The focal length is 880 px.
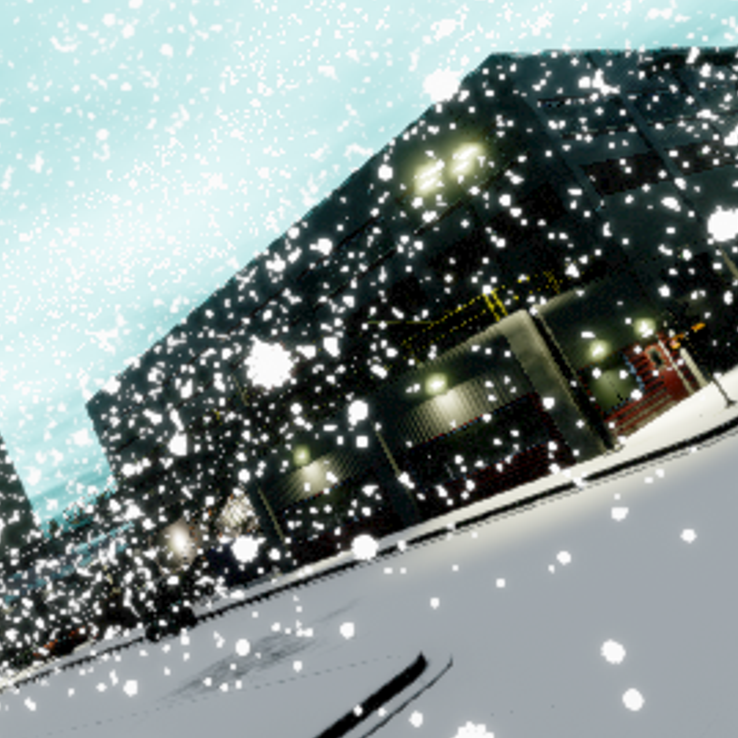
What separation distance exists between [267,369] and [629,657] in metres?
8.91

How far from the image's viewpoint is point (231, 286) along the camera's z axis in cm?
4997

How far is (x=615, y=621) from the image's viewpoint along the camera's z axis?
41.3 ft

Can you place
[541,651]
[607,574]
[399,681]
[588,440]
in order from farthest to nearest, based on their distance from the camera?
[588,440]
[607,574]
[399,681]
[541,651]

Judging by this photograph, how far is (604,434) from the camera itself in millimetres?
27871

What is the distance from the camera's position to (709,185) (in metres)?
43.9

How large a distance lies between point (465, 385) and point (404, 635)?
585 inches

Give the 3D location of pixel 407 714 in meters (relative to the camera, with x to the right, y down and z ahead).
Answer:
(0.34, 4.40, 12.64)

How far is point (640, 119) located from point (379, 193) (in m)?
12.3

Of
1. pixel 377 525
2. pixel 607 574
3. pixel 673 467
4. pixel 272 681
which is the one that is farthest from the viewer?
pixel 377 525

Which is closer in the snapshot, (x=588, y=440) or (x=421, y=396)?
(x=588, y=440)

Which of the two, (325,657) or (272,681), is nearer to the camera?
(272,681)

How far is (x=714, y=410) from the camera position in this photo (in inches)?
1053

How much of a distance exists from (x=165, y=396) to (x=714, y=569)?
4749cm

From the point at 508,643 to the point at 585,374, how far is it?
17970mm

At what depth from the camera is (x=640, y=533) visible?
17.0 meters

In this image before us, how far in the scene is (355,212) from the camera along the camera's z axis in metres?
42.9

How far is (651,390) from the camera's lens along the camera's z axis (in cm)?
3260

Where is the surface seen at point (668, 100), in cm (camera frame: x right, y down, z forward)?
(1460, -1380, 4595)

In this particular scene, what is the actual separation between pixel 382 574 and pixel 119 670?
1421 cm

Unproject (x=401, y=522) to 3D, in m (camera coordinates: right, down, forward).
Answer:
(0.88, 5.51, 35.16)

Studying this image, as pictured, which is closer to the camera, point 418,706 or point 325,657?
point 418,706

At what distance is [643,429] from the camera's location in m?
30.3
